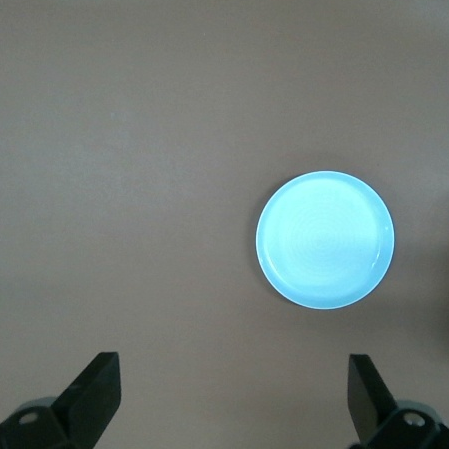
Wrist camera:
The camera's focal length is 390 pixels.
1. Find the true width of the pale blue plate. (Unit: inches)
7.3 in
